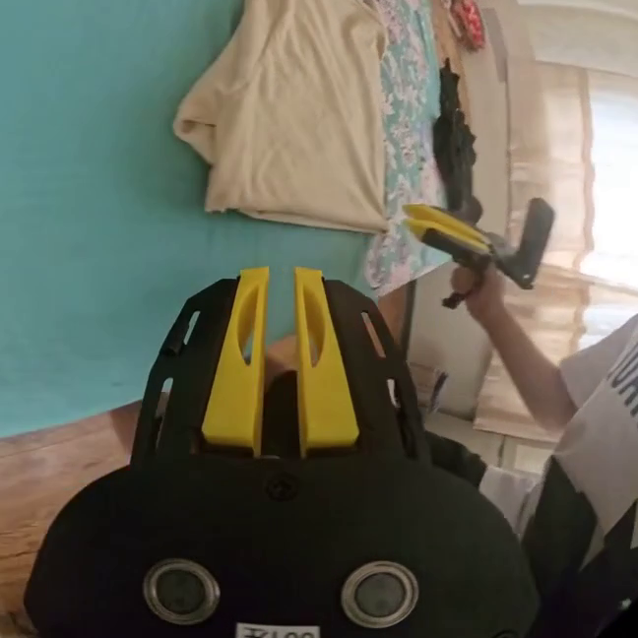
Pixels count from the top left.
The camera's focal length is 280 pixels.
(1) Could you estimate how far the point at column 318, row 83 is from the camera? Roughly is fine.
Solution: 18 cm
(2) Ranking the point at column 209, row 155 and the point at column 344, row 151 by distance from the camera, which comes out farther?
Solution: the point at column 344, row 151
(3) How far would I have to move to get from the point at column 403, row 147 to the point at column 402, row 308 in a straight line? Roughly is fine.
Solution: 170 cm
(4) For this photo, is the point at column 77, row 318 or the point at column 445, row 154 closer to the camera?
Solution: the point at column 77, row 318
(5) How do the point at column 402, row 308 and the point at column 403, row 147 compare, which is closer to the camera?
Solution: the point at column 403, row 147
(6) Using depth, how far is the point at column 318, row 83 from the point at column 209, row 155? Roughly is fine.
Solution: 13 cm
